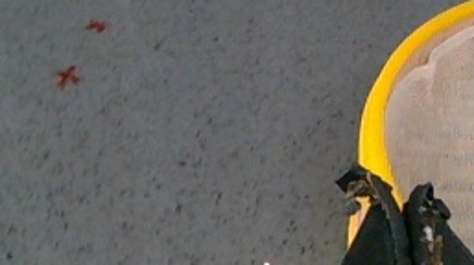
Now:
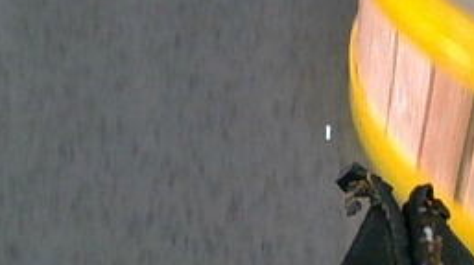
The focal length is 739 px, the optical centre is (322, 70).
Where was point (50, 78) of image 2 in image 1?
[47, 253]
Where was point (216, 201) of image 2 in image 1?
out of view
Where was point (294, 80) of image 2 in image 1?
[290, 255]
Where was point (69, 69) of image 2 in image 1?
[65, 241]
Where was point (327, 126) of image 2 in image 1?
out of view
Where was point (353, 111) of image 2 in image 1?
out of view
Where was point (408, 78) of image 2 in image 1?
out of view
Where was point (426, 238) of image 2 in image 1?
on the gripper
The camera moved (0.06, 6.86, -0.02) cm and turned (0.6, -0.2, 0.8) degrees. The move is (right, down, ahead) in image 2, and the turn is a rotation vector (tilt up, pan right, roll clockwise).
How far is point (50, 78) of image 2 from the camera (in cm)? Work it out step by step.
Same point in image 1: (47, 253)
Lens distortion: small
With the camera's turn undone = (47, 253) rotated by (-0.6, 0.2, -0.8) degrees = (52, 265)
Disparity in y = 265 - 78 = 187 px
Pixels from centre = 265 - 70 = 195 px
Depth = (focal length · move down - pixels from centre · move ahead) / disparity = (739 · 6.86 - 195 · (-0.02)) / 187 = (5069.54 - (-3.9)) / 187 = 5073.44 / 187 = 27.1 cm
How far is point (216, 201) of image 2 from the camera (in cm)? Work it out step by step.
Same point in image 1: out of view, so can't triangulate
Depth ≈ 21.8 cm
